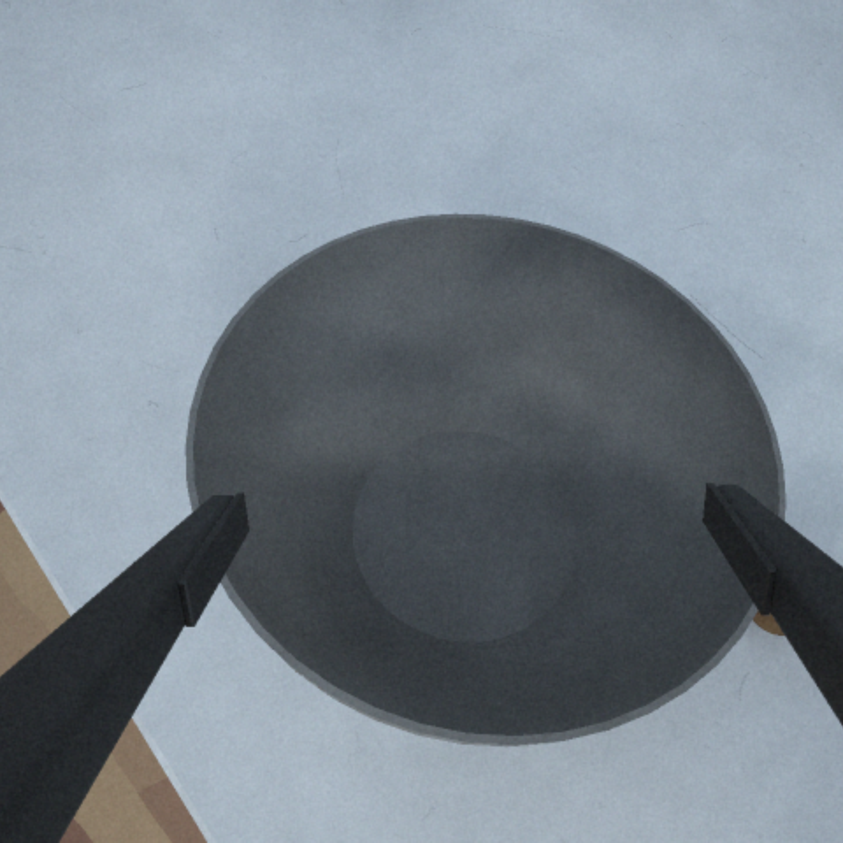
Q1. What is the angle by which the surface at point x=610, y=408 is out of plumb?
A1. Approximately 35 degrees

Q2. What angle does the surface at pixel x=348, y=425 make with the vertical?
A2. Approximately 39 degrees

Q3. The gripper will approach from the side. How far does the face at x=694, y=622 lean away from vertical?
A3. Approximately 22 degrees

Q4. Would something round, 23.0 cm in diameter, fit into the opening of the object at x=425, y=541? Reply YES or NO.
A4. NO

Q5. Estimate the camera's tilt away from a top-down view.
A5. Approximately 32 degrees

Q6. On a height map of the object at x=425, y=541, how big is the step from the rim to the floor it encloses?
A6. Approximately 6.7 cm

